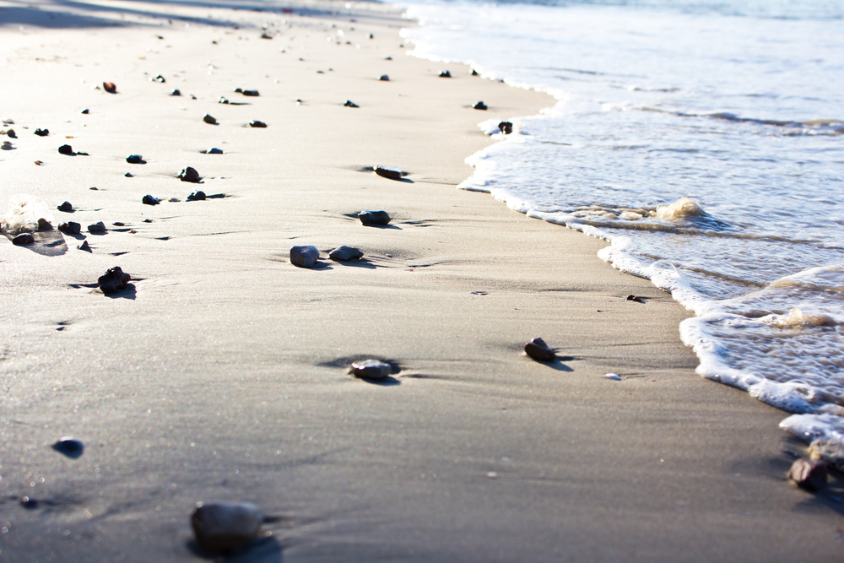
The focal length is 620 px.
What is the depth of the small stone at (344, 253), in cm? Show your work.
Opposite edges: (328, 253), (363, 253)
True size ≈ 14.0 cm
Size in the image = 363 − 328 = 35 px
Depth = focal length × true size / size in the image = 620 × 14.0 / 35 = 248.0 cm
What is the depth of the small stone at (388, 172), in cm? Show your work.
Opposite edges: (373, 167), (407, 173)
True size ≈ 20.7 cm
Size in the image = √((407 − 373)² + (173 − 167)²) = 35 px
Depth = focal length × true size / size in the image = 620 × 20.7 / 35 = 366.7 cm
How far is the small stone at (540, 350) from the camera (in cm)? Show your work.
Opposite edges: (532, 339), (551, 361)
True size ≈ 8.8 cm
Size in the image = √((551 − 532)² + (361 − 339)²) = 29 px
Depth = focal length × true size / size in the image = 620 × 8.8 / 29 = 188.1 cm
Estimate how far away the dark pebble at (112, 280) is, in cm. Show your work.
Opposite edges: (99, 286), (130, 275)
True size ≈ 10.8 cm
Size in the image = √((130 − 99)² + (286 − 275)²) = 33 px
Depth = focal length × true size / size in the image = 620 × 10.8 / 33 = 202.9 cm
